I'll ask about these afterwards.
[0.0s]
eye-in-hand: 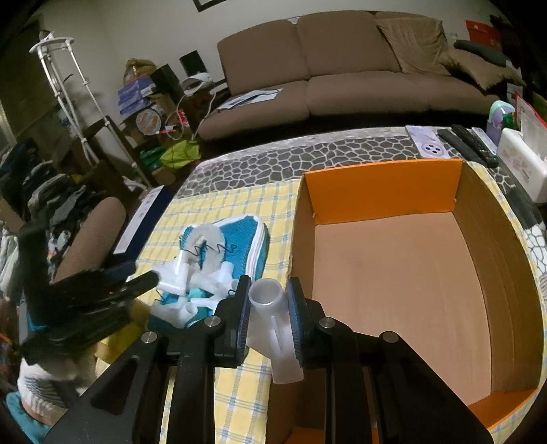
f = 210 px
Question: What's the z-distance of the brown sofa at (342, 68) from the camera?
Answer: Around 40.2 inches.

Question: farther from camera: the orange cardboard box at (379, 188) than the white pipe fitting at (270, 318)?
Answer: Yes.

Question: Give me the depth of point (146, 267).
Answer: Around 14.5 inches.

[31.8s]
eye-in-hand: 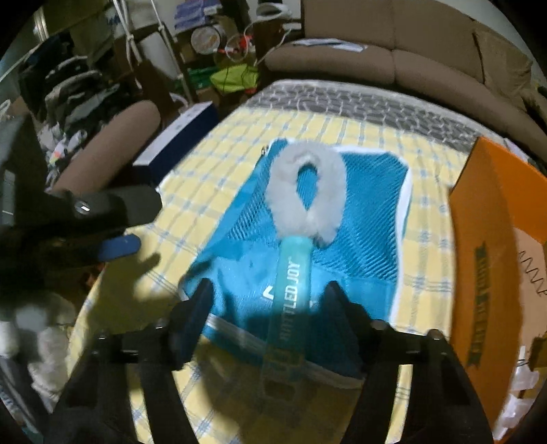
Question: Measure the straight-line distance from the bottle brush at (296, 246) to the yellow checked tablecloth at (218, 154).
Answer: Around 7.8 inches.

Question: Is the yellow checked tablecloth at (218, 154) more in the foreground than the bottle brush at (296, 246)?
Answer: No.

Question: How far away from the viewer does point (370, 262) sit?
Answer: Around 5.5 inches.

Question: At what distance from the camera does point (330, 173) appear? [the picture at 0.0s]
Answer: Around 9.7 inches.

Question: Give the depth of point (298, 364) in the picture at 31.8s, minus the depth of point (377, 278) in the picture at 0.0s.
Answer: -4.4 inches.

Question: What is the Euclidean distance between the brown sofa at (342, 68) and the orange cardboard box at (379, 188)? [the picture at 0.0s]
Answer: Around 50.9 inches.

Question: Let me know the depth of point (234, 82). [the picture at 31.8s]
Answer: Around 38.1 inches.

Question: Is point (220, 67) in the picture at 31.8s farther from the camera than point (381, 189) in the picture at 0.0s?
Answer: Yes.

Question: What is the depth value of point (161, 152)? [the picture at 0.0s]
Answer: Around 53.4 inches.

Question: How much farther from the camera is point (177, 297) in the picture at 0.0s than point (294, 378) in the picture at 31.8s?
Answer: 6.7 inches.

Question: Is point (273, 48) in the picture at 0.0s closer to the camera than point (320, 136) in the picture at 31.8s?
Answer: No.

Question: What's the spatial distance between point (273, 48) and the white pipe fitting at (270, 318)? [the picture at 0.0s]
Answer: Around 62.5 inches.

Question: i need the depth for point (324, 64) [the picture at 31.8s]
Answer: Around 26.0 inches.

